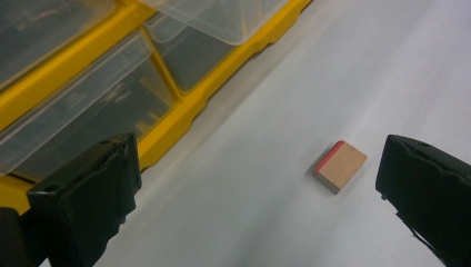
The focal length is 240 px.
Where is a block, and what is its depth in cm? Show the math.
Position in the image: (339, 166)
Edges: (322, 184), (353, 147)
Span in pixels = √((353 − 322)² + (184 − 147)²) = 48 px
Real span ≈ 3.7 cm
Depth = focal length × real span / span in pixels = 240 × 3.7 / 48 = 18.5 cm
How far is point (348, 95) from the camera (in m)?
0.232
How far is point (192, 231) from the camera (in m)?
0.193
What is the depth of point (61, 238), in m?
0.056
